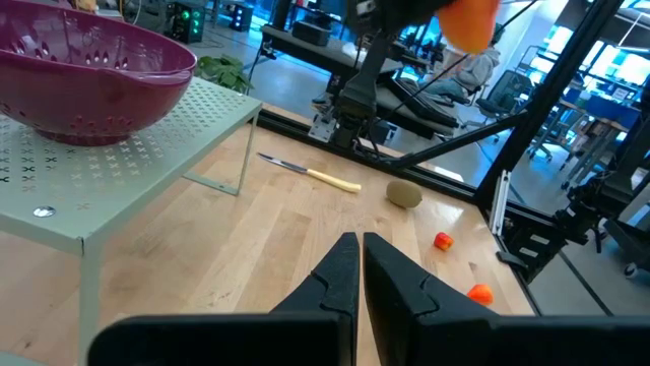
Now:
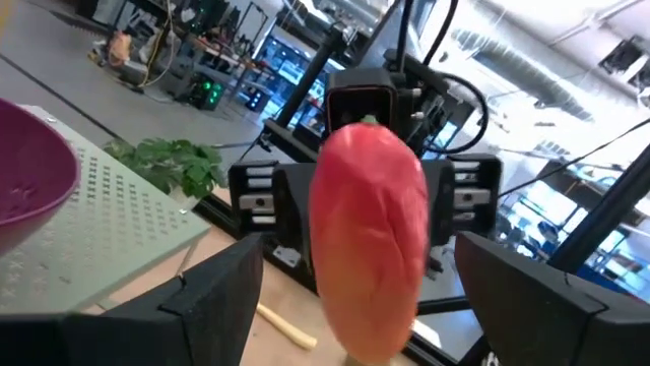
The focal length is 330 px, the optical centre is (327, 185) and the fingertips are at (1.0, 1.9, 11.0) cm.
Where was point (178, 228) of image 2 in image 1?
[241, 104]
